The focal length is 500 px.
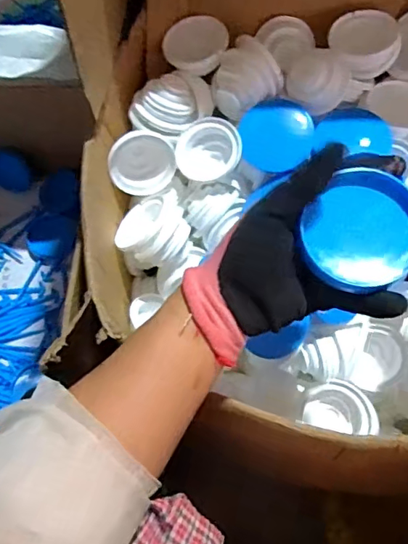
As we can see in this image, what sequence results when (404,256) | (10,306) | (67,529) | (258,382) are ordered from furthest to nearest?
(10,306) > (258,382) > (404,256) > (67,529)

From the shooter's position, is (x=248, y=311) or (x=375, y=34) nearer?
(x=248, y=311)

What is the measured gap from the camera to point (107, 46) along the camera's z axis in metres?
0.499

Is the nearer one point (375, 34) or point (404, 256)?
point (404, 256)

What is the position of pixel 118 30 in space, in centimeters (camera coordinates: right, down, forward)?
(-9.1, -25.8, 52.8)

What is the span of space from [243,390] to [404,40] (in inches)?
16.99

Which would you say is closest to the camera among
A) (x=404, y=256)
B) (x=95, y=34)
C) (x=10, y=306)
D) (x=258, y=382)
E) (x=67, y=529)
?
(x=67, y=529)

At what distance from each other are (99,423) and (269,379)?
0.268 metres

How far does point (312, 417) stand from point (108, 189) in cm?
32.1

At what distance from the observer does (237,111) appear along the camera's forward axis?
55.1 centimetres

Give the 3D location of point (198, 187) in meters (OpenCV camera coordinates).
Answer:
(-0.006, -0.097, 0.570)

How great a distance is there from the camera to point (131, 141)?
0.533 m

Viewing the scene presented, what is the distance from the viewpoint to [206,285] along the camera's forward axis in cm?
31.8

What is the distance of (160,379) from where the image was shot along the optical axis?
31.3 centimetres

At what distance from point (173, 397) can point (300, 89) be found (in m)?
0.383

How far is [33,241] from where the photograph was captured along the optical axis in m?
0.824

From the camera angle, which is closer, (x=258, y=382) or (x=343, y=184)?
(x=343, y=184)

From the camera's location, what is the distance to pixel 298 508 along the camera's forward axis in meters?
0.726

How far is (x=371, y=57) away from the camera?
531 millimetres

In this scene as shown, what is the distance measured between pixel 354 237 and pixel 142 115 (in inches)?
12.62

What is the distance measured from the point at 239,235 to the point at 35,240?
1.962ft

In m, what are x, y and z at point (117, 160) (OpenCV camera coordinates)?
(-0.093, -0.121, 0.536)

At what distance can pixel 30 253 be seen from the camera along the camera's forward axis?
824 millimetres
